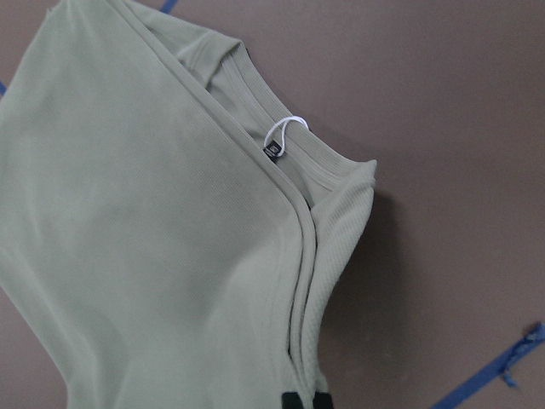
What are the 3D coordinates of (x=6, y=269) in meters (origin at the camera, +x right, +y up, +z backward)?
(-0.290, -0.072, -0.425)

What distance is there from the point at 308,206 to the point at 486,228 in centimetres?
12.8

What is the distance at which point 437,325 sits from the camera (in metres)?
0.287

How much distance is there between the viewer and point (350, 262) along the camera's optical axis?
30.8 centimetres

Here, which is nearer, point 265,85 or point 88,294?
point 265,85

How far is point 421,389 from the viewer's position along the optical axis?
0.291 meters

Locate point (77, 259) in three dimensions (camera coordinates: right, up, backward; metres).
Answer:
(-0.198, -0.057, -0.396)

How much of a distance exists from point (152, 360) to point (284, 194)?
0.198m

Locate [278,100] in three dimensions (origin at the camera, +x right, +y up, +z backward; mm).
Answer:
(4, 85, -325)

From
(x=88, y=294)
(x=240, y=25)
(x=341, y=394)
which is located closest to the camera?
(x=341, y=394)

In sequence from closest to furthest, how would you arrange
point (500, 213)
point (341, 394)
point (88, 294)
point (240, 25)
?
point (500, 213)
point (341, 394)
point (240, 25)
point (88, 294)

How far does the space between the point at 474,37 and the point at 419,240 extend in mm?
150

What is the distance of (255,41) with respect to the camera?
1.085 ft

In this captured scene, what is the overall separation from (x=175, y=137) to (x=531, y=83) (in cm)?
27.8

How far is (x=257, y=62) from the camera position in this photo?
33.1cm

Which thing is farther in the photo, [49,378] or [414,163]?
[49,378]

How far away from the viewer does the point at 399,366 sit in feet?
0.972

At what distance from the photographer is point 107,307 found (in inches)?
14.87

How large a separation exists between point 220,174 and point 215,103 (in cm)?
6.1

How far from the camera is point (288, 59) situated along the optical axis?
32.2 cm

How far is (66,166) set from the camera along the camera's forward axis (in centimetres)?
38.9

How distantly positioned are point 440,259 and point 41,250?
0.381m
